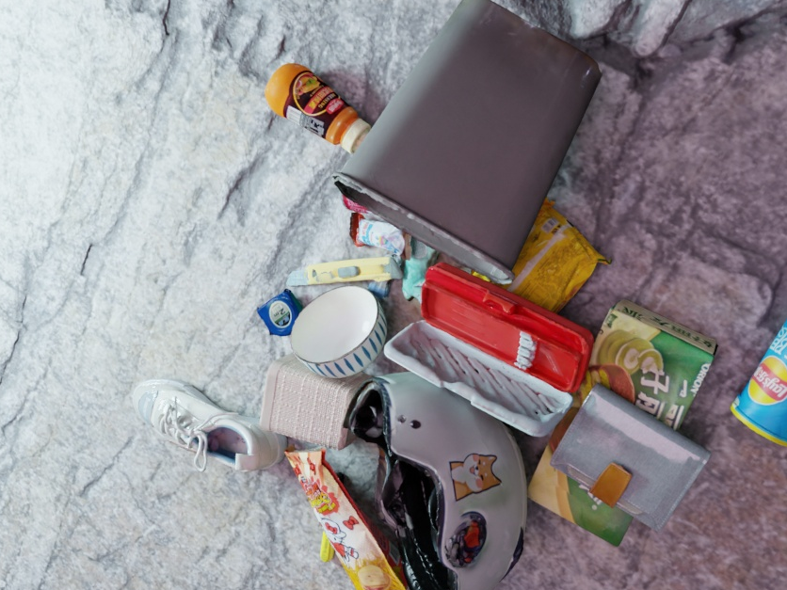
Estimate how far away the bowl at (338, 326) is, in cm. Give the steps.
Edge pixels: (290, 333), (387, 333)
Real span ~ 11.5 cm
Span in pixels = 387 - 290 = 97 px
Focal length ~ 860 px
Depth = focal length * real span / span in pixels = 860 * 11.5 / 97 = 102.0 cm
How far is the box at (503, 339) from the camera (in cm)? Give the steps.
Edge pixels: (420, 296), (583, 378)
Real span ~ 18.8 cm
Span in pixels = sqrt((583 - 420)**2 + (378 - 296)**2) = 182 px
Depth = focal length * real span / span in pixels = 860 * 18.8 / 182 = 88.8 cm
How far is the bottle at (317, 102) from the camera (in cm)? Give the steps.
Edge pixels: (271, 75), (361, 143)
Real span ~ 13.3 cm
Span in pixels = sqrt((361 - 271)**2 + (143 - 75)**2) = 113 px
Depth = focal length * real span / span in pixels = 860 * 13.3 / 113 = 101.2 cm
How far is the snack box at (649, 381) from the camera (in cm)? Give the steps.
Edge pixels: (669, 319), (568, 521)
Real span ~ 24.0 cm
Span in pixels = sqrt((669 - 568)**2 + (521 - 319)**2) = 226 px
Depth = focal length * real span / span in pixels = 860 * 24.0 / 226 = 91.3 cm
